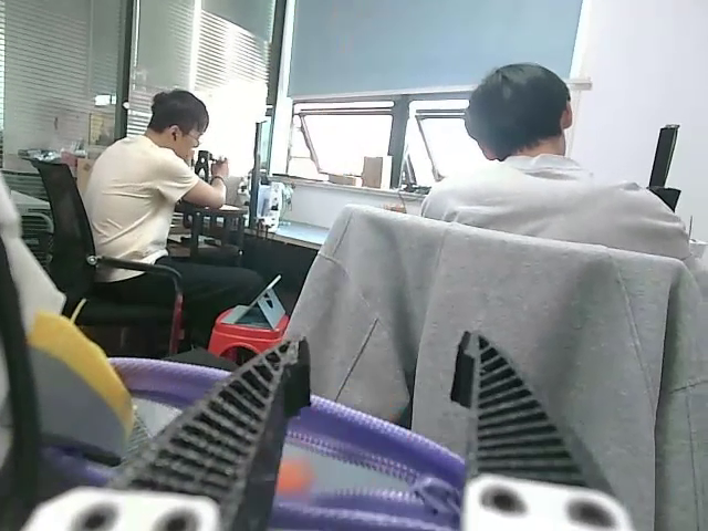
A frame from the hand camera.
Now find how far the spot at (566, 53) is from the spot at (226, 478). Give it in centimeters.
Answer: 265.1 cm
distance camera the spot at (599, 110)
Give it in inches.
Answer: 82.1 in
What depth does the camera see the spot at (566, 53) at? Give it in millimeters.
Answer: 2318 mm
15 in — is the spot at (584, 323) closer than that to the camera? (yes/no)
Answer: No
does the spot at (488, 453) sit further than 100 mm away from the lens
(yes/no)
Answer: No
